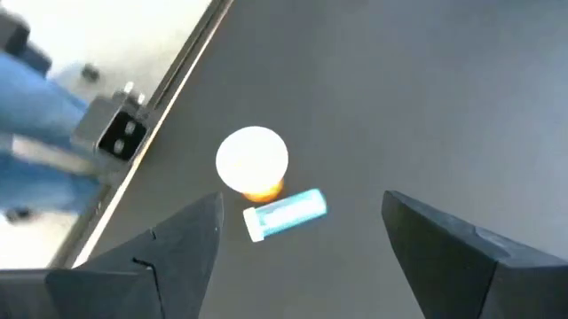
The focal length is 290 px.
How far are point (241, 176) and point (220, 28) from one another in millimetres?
200

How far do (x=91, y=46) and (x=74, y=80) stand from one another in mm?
175

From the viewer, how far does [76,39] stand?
1259mm

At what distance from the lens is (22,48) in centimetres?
79.7

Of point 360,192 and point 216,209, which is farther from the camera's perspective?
point 360,192

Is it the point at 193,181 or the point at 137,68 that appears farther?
the point at 137,68

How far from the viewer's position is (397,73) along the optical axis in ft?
0.938

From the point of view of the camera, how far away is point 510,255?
60 mm

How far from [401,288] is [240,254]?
0.131m

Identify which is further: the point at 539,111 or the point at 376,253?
the point at 539,111

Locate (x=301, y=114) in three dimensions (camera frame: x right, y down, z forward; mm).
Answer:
(17, -42, 275)

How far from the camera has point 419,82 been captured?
0.282 m

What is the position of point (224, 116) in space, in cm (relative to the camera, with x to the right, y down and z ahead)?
(-5.6, -4.1, 27.8)

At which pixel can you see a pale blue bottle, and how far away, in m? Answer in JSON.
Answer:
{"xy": [286, 213], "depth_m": 0.233}

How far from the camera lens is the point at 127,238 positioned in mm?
244

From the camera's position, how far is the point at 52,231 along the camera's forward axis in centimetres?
100.3

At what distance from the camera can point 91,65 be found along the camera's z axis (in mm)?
1204

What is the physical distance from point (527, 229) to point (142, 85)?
1.261 metres
